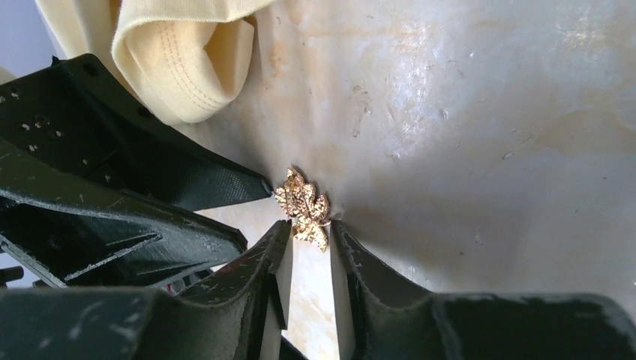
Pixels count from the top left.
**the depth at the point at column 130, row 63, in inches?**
5.1

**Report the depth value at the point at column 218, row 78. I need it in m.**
0.128

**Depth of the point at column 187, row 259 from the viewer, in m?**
0.146

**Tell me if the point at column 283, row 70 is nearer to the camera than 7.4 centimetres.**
No

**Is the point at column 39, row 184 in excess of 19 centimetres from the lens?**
No

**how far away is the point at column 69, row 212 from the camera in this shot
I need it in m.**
0.125

